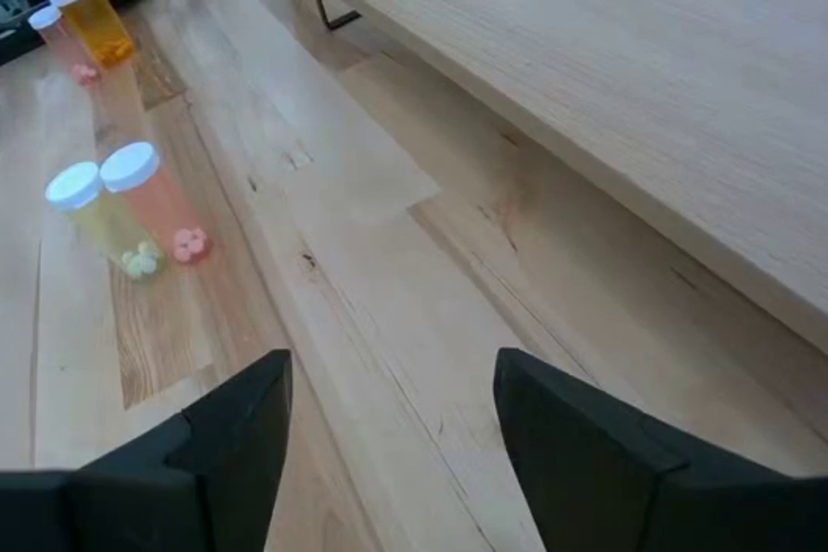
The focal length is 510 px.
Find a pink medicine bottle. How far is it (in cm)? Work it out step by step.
Pixel: (133, 174)
Edge pixels: (118, 149), (190, 263)
Span in pixels = sqrt((190 - 118)^2 + (263 - 149)^2) = 135 px
Actual span: about 6.4 cm
Distance from the camera = focal length * actual span / span in pixels = 510 * 6.4 / 135 = 24.2 cm
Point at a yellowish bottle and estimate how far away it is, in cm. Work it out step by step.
Pixel: (96, 208)
Edge pixels: (62, 171), (143, 276)
Span in pixels = sqrt((143 - 62)^2 + (276 - 171)^2) = 133 px
Actual span: about 6.4 cm
Distance from the camera = focal length * actual span / span in pixels = 510 * 6.4 / 133 = 24.5 cm
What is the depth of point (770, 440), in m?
0.147
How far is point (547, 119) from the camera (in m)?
0.191
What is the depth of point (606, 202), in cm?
21.7
